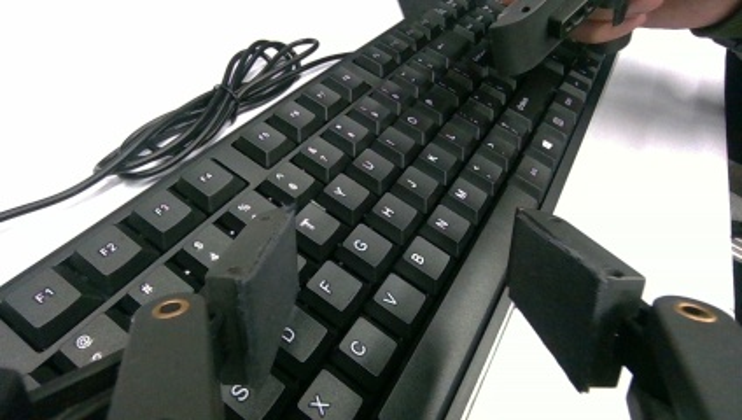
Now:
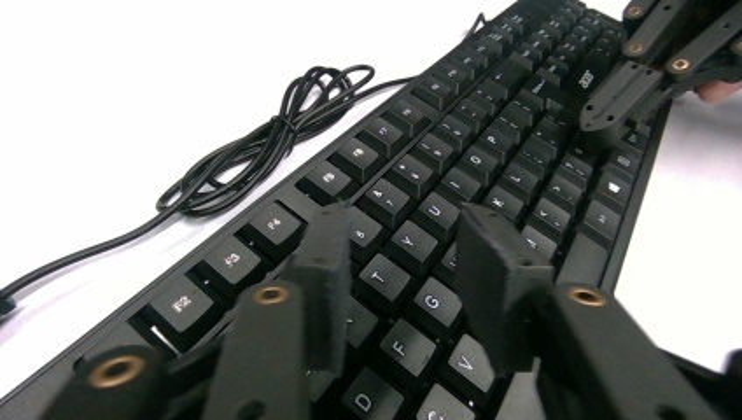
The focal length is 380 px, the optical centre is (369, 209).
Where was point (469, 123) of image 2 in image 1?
[408, 88]
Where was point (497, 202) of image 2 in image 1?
[431, 157]
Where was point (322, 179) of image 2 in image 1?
[258, 137]
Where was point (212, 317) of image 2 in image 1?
[140, 263]
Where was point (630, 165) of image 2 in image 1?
[565, 125]
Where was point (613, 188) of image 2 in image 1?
[546, 145]
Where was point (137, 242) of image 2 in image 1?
[71, 200]
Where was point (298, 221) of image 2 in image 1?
[230, 175]
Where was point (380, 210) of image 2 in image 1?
[314, 165]
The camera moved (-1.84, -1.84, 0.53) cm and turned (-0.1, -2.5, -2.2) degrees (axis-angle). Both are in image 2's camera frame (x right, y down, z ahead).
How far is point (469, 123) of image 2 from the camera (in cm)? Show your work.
In image 1: (408, 88)
Lens distortion: small
Without the rotation = (408, 88) rotated by (0.1, 2.5, 2.2) degrees = (430, 88)
Parallax in x = 430 − 469 = -39 px
Pixels from centre = 430 − 369 = 61 px
Depth = (focal length × move right − pixels from centre × move ahead) / parallax = (380 × (-1.84) − 61 × 0.53) / (-39) = (-699.2 − 32.33) / (-39) = -731.53 / (-39) = 18.8 cm
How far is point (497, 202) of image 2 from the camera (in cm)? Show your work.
In image 1: (431, 157)
Lens distortion: small
Without the rotation = (431, 157) rotated by (0.1, 2.5, 2.2) degrees = (450, 159)
Parallax in x = 450 − 497 = -47 px
Pixels from centre = 450 − 369 = 81 px
Depth = (focal length × move right − pixels from centre × move ahead) / parallax = (380 × (-1.84) − 81 × 0.53) / (-47) = (-699.2 − 42.93) / (-47) = -742.13 / (-47) = 15.8 cm
